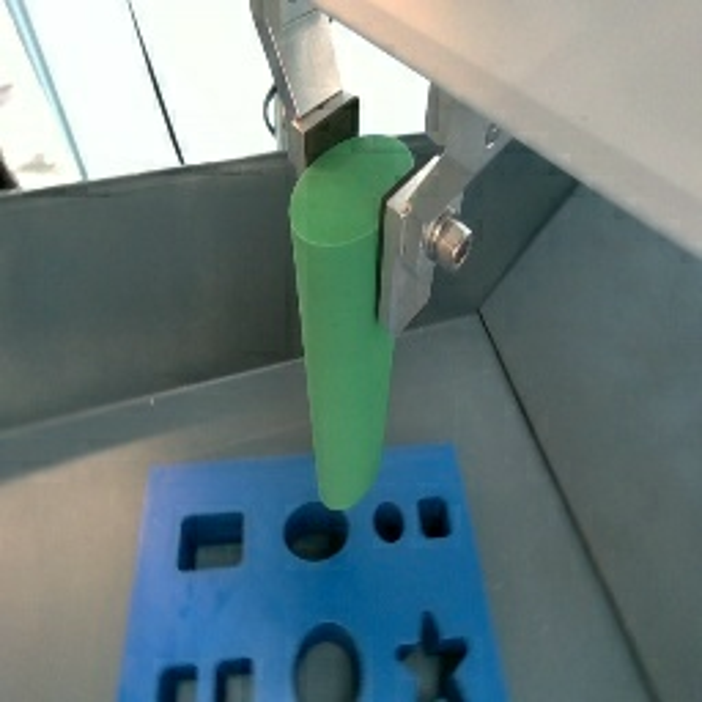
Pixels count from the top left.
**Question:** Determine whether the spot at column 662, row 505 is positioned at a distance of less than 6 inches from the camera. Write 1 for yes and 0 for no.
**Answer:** 0

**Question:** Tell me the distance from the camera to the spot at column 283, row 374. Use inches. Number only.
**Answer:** 16.3

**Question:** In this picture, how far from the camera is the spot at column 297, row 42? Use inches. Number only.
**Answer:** 4.6

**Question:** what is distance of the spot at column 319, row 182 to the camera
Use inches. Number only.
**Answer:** 5.0

